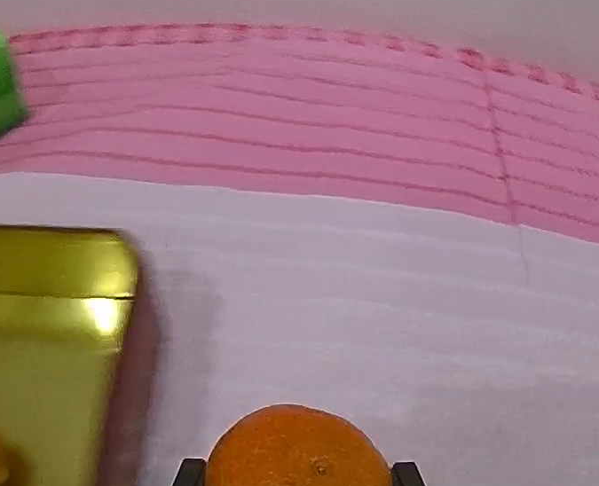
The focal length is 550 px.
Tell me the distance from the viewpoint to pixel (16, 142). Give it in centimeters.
about 29.1 cm
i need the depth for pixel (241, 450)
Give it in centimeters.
about 10.0 cm
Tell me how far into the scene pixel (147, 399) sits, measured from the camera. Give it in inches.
about 7.6 in
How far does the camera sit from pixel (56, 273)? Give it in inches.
about 8.0 in
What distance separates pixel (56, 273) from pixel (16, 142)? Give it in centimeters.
about 13.4 cm
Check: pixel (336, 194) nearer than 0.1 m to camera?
no
